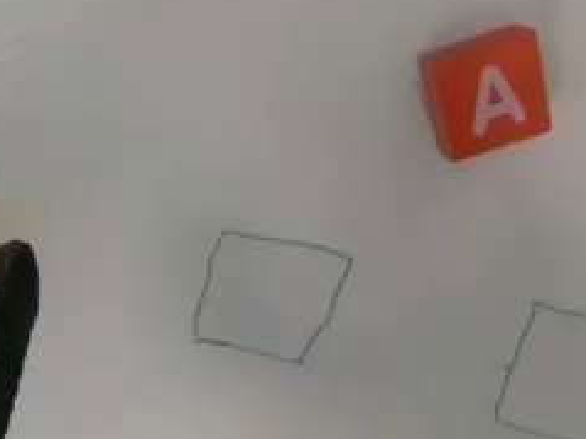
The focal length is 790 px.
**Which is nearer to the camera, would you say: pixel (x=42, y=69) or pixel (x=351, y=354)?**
pixel (x=42, y=69)

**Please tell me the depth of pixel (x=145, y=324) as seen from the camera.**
approximately 24.6 centimeters

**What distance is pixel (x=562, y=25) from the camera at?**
approximately 23.1 centimeters

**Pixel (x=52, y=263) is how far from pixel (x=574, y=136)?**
approximately 16.1 centimeters

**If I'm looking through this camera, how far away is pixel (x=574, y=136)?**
approximately 24.3 centimeters

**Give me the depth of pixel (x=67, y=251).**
approximately 23.5 centimeters

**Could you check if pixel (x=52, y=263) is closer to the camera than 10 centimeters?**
no

